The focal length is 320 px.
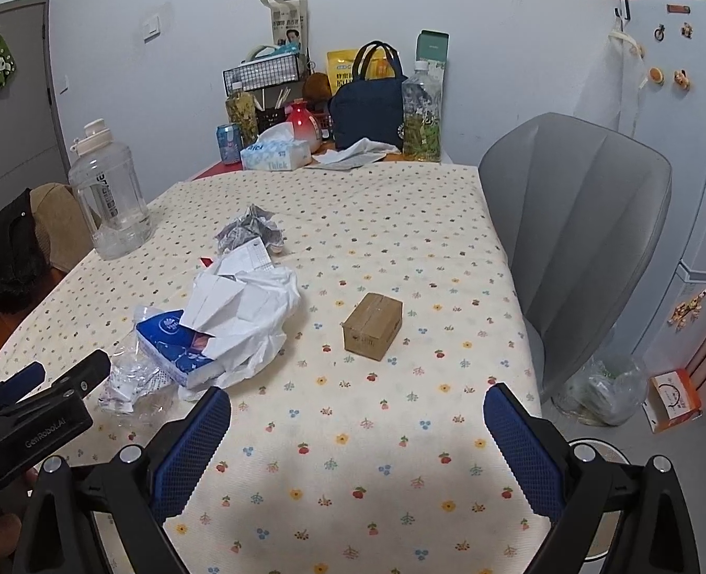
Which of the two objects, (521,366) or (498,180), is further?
(498,180)

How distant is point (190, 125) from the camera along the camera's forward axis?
104.9cm

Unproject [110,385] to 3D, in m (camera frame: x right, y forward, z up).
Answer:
(-0.196, 0.196, -0.078)

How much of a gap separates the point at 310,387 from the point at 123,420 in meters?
0.16

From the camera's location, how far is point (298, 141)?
649 millimetres

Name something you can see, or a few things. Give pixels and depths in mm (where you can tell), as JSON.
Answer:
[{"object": "grey chair", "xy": [580, 228], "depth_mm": 510}, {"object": "clear trash bag", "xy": [602, 391]}, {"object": "bottle", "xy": [136, 381], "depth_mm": 207}, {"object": "box", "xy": [372, 326], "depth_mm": 234}]

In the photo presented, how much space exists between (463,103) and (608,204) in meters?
0.67

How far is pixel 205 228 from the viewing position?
0.46 metres

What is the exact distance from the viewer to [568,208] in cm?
54.4

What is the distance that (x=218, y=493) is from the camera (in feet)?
0.52

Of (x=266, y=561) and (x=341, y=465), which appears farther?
(x=341, y=465)

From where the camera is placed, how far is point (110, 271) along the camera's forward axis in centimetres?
39.4

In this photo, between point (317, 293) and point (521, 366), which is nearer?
point (521, 366)

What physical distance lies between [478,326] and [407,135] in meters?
0.53

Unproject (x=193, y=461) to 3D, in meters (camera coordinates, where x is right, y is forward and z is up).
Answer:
(-0.046, 0.074, -0.050)

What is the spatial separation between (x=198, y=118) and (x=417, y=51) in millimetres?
836

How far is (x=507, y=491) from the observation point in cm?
14.8

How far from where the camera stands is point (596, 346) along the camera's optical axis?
0.42 metres
